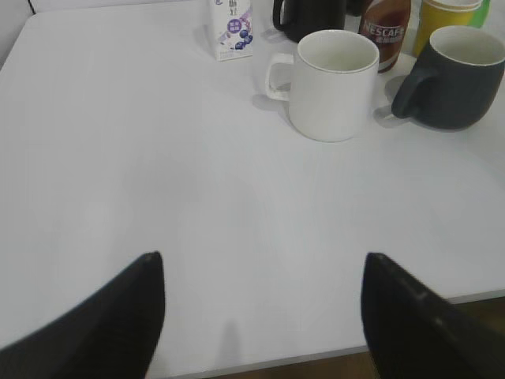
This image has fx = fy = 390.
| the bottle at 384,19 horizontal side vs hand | right |
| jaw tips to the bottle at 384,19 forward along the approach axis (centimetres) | 39.7 |
